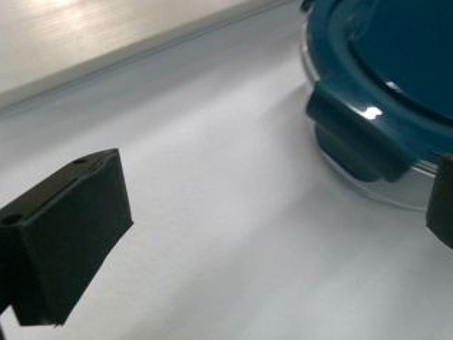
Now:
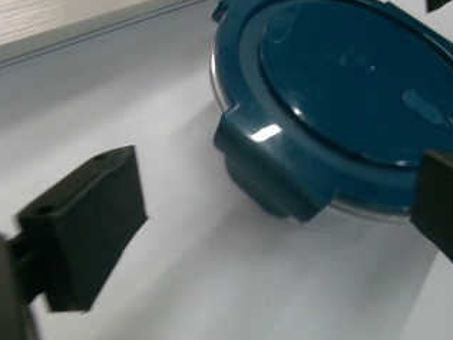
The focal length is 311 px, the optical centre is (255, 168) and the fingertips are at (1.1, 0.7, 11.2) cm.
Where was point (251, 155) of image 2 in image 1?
[342, 118]
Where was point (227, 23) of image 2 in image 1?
[317, 9]
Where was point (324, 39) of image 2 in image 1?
[415, 15]
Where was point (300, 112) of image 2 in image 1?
[389, 81]
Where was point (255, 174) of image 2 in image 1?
[346, 137]
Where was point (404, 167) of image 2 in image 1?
out of view
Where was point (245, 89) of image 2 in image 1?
[336, 62]
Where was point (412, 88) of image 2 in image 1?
out of view
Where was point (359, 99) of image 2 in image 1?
[452, 69]
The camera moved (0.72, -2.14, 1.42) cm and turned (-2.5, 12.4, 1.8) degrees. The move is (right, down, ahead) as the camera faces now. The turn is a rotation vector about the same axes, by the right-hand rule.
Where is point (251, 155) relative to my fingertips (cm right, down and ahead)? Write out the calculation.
Match in image 1: (342, 118)
Lens distortion: small
Without the rotation = (342, 118) rotated by (2.5, -12.4, -1.8) degrees = (271, 104)
Disparity in y = 104 - 155 = -51 px
Pixels from centre = 104 - 168 = -64 px
Depth = (focal length × move down - pixels from centre × move ahead) / disparity = (311 × (-2.14) - (-64) × 1.42) / (-51) = (-665.54 - (-90.88)) / (-51) = -574.66 / (-51) = 11.3 cm
Right of the camera = (x - centre x) × depth / focal length = (251 - 255) × 11.3 / 311 = -0.1 cm
Down from the camera = (y - centre y) × depth / focal length = (155 - 168) × 11.3 / 311 = -0.5 cm
From the fingertips = (right, down, depth) - fingertips = (-0.1, -0.5, 11.3) - (1.1, 0.7, 11.2) = (-1.2, -1.2, 0.1) cm
Would closing now pinch that exact spot? maybe
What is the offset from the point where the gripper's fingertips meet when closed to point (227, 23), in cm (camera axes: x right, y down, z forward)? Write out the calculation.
Match in image 1: (317, 9)
Lens distortion: small
Without the rotation = (317, 9) rotated by (2.5, -12.4, -1.8) degrees = (244, -6)
Disparity in y = -6 - 23 = -29 px
Pixels from centre = -6 - 168 = -174 px
Depth = (focal length × move down - pixels from centre × move ahead) / disparity = (311 × (-2.14) - (-174) × 1.42) / (-29) = (-665.54 - (-247.08)) / (-29) = -418.46 / (-29) = 14.4 cm
Right of the camera = (x - centre x) × depth / focal length = (227 - 255) × 14.4 / 311 = -1.3 cm
Down from the camera = (y - centre y) × depth / focal length = (23 - 168) × 14.4 / 311 = -6.7 cm
From the fingertips = (right, down, depth) - fingertips = (-1.3, -6.7, 14.4) - (1.1, 0.7, 11.2) = (-2.4, -7.4, 3.2) cm
Would closing now pinch that exact spot? no
